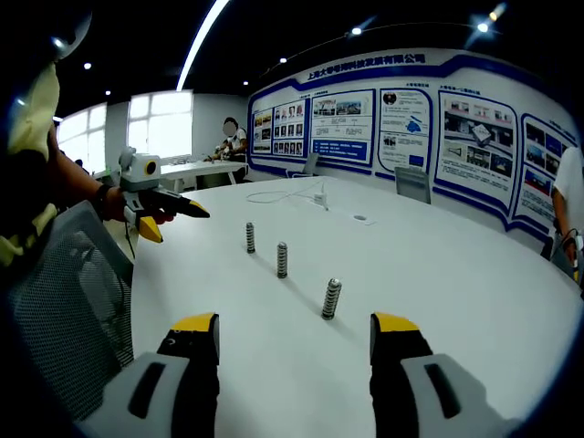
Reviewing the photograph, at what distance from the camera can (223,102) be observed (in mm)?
3869

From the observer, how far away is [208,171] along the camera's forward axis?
2078 mm

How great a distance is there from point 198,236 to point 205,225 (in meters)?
0.063

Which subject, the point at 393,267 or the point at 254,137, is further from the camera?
the point at 254,137

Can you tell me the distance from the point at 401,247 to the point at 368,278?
0.547 ft

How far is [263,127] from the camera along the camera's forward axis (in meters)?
3.926

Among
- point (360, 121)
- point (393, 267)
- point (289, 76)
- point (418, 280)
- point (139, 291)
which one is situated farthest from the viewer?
point (289, 76)

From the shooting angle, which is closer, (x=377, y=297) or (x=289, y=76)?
(x=377, y=297)

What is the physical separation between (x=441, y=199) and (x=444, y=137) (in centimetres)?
68.4

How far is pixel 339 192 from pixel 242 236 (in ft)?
2.022

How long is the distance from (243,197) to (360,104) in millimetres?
2280

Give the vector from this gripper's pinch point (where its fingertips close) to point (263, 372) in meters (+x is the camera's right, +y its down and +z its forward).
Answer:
(-0.035, 0.081, 0.020)

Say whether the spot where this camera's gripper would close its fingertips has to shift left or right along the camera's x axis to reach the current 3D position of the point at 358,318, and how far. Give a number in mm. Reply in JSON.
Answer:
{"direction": "right", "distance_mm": 76}

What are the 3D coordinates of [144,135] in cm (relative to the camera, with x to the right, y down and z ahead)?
(-340.8, -204.1, 298.2)

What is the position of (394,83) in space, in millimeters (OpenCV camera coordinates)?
(1197, -1718, 1613)

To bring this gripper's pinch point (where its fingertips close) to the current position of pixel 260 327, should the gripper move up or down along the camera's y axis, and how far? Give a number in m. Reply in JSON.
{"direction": "down", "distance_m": 0.057}

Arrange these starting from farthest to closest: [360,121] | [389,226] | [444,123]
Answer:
[360,121]
[444,123]
[389,226]

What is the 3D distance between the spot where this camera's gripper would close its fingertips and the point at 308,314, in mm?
112

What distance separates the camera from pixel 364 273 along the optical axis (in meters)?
0.308

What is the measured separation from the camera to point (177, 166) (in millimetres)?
2516

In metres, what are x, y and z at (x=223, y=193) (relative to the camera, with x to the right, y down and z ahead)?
(-0.315, -0.139, 0.790)

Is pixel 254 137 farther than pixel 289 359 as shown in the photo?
Yes

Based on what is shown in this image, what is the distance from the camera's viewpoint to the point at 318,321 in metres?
0.213

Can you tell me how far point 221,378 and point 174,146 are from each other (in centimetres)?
481.6

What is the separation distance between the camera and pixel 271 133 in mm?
3746

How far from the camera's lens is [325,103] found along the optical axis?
250.9 cm

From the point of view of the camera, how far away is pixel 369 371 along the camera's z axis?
0.143 meters
